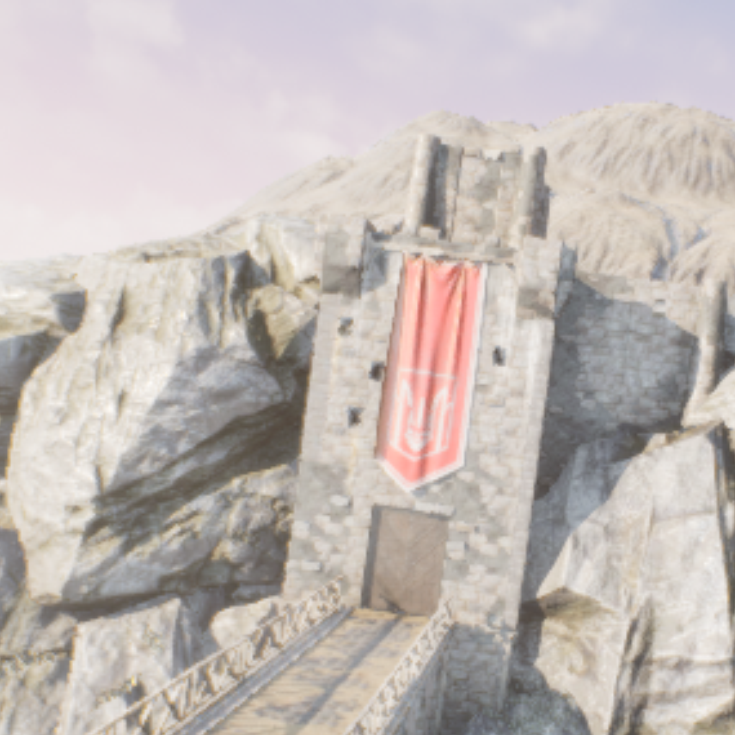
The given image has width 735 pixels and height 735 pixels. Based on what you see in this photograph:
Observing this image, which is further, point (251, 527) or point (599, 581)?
point (251, 527)

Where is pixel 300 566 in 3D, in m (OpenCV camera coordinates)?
(-2.35, 7.67, 32.43)

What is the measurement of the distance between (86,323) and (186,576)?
39.7 feet

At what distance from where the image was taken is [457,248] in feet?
104

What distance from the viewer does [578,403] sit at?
33077 millimetres

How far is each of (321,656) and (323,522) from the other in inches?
293

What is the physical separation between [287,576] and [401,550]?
14.6 feet

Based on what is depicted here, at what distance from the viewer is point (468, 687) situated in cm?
3046

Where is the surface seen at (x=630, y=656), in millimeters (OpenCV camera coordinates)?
(9150, 10141, 27109)

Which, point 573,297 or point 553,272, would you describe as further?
point 573,297

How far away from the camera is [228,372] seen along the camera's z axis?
113 ft

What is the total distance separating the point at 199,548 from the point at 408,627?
9330 mm

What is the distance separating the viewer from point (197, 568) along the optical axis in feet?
112

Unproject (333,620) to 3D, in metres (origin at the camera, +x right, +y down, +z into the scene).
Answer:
(-1.03, 8.99, 29.59)

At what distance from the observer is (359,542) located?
31.9 metres

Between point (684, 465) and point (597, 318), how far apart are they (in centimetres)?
727

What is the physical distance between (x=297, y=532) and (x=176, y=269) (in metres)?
12.2

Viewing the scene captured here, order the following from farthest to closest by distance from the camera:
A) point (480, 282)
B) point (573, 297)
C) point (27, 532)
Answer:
point (27, 532) → point (573, 297) → point (480, 282)

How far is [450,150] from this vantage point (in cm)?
3749

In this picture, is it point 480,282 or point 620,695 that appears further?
point 480,282

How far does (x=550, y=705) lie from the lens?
27964 millimetres

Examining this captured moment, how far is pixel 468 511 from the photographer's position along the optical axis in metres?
30.9

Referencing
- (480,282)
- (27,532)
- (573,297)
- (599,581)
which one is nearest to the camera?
(599,581)
